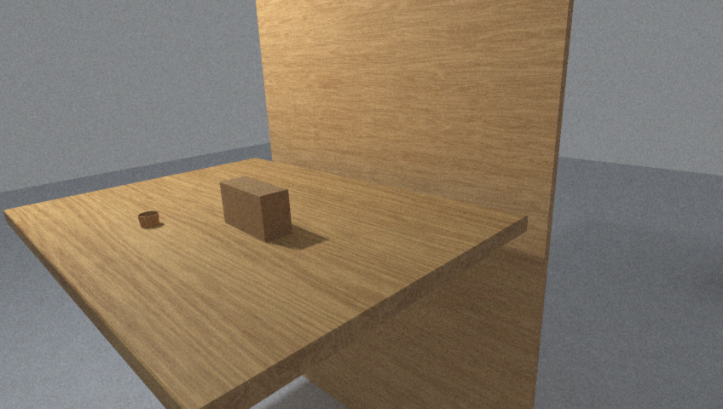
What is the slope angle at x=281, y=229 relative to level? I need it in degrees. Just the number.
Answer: 90
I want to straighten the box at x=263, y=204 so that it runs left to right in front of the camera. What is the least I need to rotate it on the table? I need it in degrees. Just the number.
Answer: 47
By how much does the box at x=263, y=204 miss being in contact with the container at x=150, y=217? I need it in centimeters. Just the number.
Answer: 12
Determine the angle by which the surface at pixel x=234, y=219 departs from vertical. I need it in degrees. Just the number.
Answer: 0
